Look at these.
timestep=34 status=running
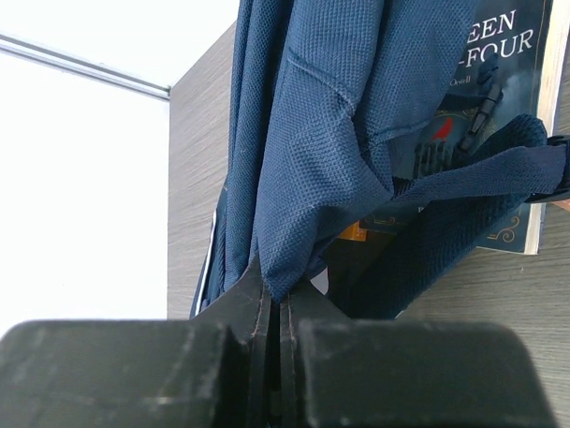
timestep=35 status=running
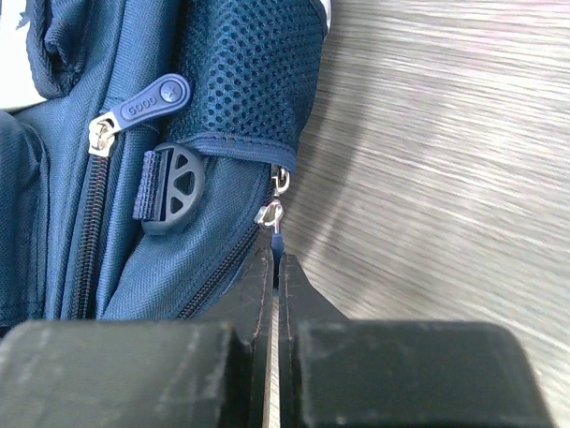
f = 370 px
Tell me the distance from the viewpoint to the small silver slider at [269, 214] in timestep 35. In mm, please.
approx. 144 millimeters

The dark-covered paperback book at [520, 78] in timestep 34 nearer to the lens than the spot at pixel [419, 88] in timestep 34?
no

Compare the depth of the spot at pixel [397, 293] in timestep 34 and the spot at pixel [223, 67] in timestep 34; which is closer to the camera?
the spot at pixel [397, 293] in timestep 34

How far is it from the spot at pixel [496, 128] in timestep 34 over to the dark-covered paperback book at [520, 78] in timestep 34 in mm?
approx. 35 millimeters

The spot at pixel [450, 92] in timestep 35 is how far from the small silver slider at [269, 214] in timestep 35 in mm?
approx. 111 millimeters

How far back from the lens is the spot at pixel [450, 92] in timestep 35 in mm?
approx. 178 millimeters

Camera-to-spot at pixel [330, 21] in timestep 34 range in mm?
approx. 98 millimeters

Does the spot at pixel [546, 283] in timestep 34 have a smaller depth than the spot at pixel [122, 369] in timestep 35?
no

